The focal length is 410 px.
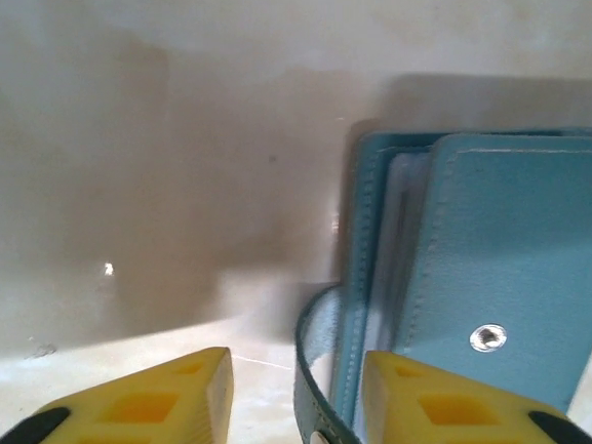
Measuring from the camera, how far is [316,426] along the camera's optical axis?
77mm

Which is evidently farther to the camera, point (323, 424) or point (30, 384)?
point (30, 384)

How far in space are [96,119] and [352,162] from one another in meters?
0.056

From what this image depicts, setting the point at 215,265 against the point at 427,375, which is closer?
the point at 427,375

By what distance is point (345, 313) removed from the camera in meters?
0.109

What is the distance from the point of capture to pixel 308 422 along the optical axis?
8.2 centimetres

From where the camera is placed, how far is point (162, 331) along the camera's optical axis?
0.339 feet

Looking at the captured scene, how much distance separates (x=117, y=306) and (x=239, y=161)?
0.046 metres

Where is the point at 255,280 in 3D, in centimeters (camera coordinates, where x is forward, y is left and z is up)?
(10.4, 1.0, -1.5)

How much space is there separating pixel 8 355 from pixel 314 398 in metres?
0.075

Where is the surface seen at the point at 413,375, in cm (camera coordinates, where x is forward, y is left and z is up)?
(7.9, -2.3, -3.0)

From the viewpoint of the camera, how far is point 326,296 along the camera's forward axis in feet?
0.360

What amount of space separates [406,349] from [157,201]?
0.229 ft

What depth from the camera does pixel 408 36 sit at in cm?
8.8

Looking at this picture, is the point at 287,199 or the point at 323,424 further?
the point at 287,199

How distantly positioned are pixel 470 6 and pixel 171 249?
0.087 metres

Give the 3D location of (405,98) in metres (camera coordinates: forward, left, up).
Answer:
(0.093, -0.025, 0.029)

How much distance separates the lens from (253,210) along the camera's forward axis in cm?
9.6

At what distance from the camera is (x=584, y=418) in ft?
0.569

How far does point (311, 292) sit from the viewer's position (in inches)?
4.32
